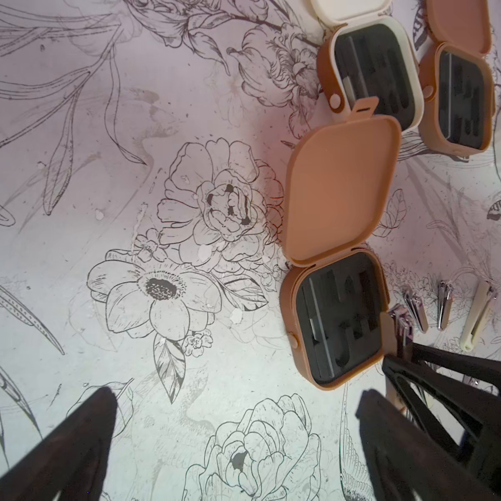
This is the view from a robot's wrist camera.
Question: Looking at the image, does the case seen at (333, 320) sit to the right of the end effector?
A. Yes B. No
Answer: A

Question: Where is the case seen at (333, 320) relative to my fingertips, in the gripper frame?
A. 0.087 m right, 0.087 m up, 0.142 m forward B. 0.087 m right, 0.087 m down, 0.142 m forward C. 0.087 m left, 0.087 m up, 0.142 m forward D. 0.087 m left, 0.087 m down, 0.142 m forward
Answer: B

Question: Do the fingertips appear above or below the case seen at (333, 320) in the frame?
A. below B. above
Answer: A

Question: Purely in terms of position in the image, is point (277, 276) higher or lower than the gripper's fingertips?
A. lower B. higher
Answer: B

